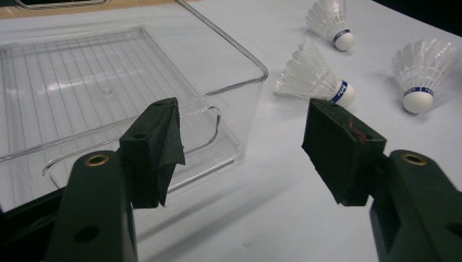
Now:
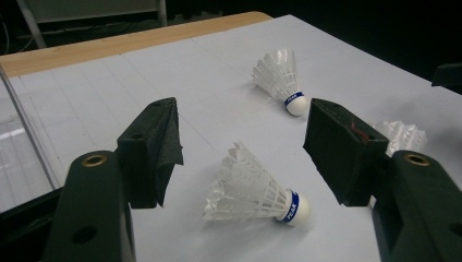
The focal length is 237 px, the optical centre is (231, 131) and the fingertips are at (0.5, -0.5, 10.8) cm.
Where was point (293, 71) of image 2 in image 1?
[344, 12]
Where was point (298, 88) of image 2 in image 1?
[346, 26]
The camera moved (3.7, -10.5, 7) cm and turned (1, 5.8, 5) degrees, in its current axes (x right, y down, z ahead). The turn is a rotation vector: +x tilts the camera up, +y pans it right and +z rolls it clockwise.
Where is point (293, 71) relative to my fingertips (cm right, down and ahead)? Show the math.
In image 1: (344, 12)
Lens distortion: small
Without the rotation = (344, 12) rotated by (-1, -5.8, -5) degrees = (305, 14)
Parallax in y = 14 - 71 = -57 px
Pixels from centre = 14 - 131 = -117 px
Depth = (focal length * move down - pixels from centre * move ahead) / parallax = (237 * (-10.5) - (-117) * 7) / (-57) = (-2488.5 - (-819)) / (-57) = -1669.5 / (-57) = 29.3 cm
Right of the camera = (x - centre x) * depth / focal length = (293 - 231) * 29.3 / 237 = 7.7 cm
Down from the camera = (y - centre y) * depth / focal length = (71 - 131) * 29.3 / 237 = -7.4 cm
From the fingertips = (right, down, depth) - fingertips = (7.7, -7.4, 29.3) - (0.5, -0.5, 10.8) = (7.2, -6.9, 18.5) cm
If I closed now, would that point be between the fingertips? no
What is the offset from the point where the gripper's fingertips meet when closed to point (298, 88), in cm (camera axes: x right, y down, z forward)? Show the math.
In image 1: (346, 26)
Lens distortion: small
Without the rotation = (346, 26) rotated by (-1, -5.8, -5) degrees = (308, 27)
Parallax in y = 27 - 88 = -61 px
Pixels from centre = 27 - 131 = -104 px
Depth = (focal length * move down - pixels from centre * move ahead) / parallax = (237 * (-10.5) - (-104) * 7) / (-61) = (-2488.5 - (-728)) / (-61) = -1760.5 / (-61) = 28.9 cm
Right of the camera = (x - centre x) * depth / focal length = (298 - 231) * 28.9 / 237 = 8.2 cm
Down from the camera = (y - centre y) * depth / focal length = (88 - 131) * 28.9 / 237 = -5.2 cm
From the fingertips = (right, down, depth) - fingertips = (8.2, -5.2, 28.9) - (0.5, -0.5, 10.8) = (7.7, -4.7, 18.1) cm
If I closed now, would that point be between the fingertips? no
